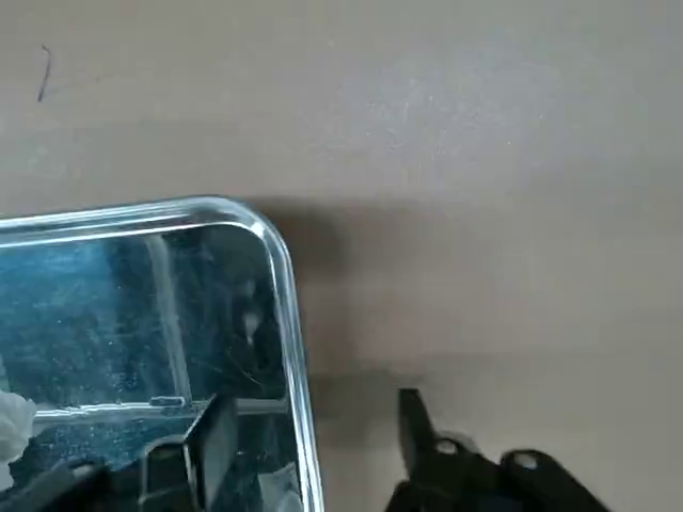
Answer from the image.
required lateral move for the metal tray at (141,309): Left
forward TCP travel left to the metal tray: 1.2 cm
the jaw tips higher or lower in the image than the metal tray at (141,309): Lower
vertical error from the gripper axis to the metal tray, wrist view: Up 3.3 cm
